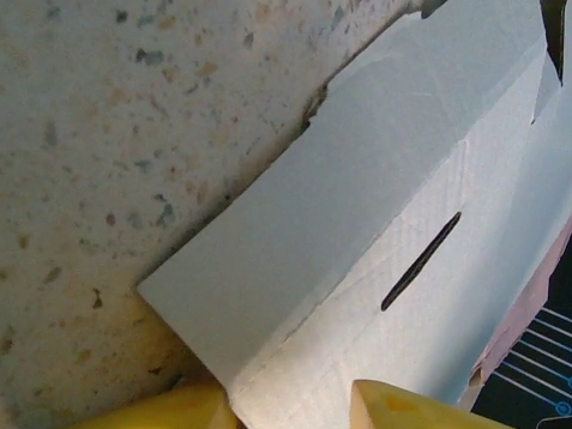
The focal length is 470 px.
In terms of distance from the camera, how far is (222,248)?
7.6cm

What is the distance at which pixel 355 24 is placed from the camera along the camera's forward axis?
0.090 metres

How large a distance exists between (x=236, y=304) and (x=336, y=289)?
0.91 inches

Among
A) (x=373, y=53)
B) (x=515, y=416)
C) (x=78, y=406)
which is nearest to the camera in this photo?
(x=78, y=406)

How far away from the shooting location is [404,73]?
102 mm

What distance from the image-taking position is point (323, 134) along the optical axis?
0.090 meters

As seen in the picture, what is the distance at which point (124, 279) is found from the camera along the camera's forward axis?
0.221 ft

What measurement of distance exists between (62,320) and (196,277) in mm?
20

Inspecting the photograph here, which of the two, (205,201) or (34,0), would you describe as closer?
(34,0)

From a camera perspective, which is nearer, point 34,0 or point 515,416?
point 34,0

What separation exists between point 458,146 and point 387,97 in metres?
0.027

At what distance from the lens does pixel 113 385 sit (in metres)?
0.073

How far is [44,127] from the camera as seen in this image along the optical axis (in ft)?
0.169

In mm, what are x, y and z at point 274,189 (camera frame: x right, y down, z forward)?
(-2, -4, 83)

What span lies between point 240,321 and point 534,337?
0.673m

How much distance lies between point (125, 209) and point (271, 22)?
0.036m

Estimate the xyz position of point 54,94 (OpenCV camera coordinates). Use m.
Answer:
(-0.025, -0.013, 0.051)

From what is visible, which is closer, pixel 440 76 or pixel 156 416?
pixel 156 416

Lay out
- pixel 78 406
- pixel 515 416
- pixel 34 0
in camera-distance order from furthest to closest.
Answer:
pixel 515 416 > pixel 78 406 > pixel 34 0

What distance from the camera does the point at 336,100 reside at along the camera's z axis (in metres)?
0.092

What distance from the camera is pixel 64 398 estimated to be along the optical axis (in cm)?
6.6

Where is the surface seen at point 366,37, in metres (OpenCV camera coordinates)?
(0.016, -0.035, 0.094)
